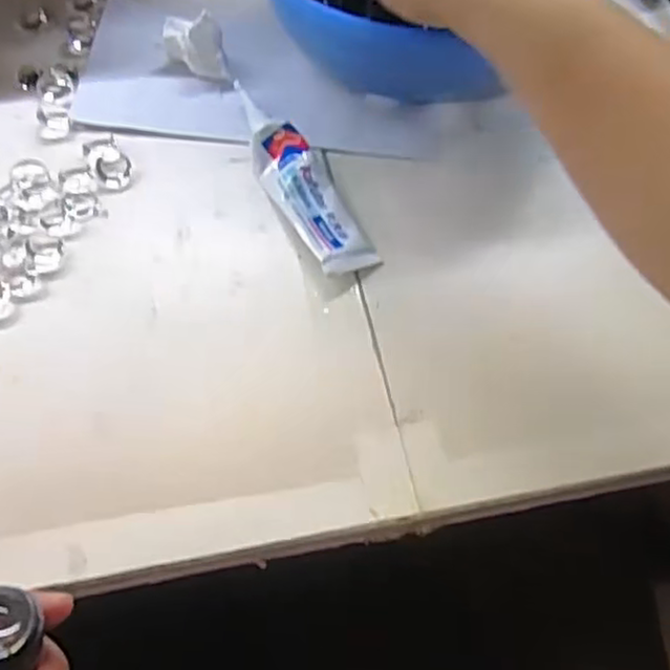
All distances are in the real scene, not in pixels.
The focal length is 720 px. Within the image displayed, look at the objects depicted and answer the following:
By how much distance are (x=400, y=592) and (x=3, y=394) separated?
550mm

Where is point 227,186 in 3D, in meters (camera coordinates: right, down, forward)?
(-0.066, -0.091, 0.436)

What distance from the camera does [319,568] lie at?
78.3 cm

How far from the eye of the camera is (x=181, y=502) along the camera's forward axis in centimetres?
34.1

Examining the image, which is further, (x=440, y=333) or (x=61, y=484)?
(x=440, y=333)

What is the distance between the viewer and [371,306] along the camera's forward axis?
1.320ft

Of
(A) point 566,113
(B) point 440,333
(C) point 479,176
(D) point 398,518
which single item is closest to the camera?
(A) point 566,113

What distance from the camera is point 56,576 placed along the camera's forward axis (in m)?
0.33

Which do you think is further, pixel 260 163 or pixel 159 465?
pixel 260 163

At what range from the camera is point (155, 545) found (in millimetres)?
335

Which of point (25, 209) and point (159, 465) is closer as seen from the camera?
point (159, 465)

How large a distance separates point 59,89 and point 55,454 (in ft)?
0.81

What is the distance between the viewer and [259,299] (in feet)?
1.32

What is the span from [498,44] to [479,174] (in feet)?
0.44

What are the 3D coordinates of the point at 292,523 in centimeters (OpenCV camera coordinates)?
(-2.1, 9.1, 34.5)

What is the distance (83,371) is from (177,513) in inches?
3.74

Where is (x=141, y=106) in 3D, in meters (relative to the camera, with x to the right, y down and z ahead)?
(-0.126, -0.148, 0.462)

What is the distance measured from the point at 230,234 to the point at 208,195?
0.104ft

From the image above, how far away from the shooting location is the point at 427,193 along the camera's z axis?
1.462 feet

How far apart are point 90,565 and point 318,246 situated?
0.667ft

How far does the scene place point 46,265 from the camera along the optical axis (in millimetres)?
399

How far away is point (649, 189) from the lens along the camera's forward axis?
30.3 cm

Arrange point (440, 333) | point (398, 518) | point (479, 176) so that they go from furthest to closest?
point (479, 176), point (440, 333), point (398, 518)
